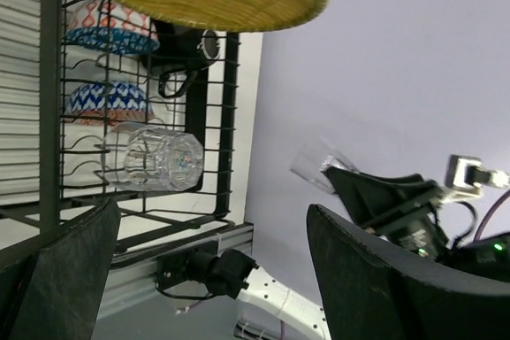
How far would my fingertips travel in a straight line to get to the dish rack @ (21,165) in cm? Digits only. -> 37.8
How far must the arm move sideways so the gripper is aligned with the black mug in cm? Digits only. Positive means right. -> -5.3
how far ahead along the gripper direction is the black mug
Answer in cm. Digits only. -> 37.0
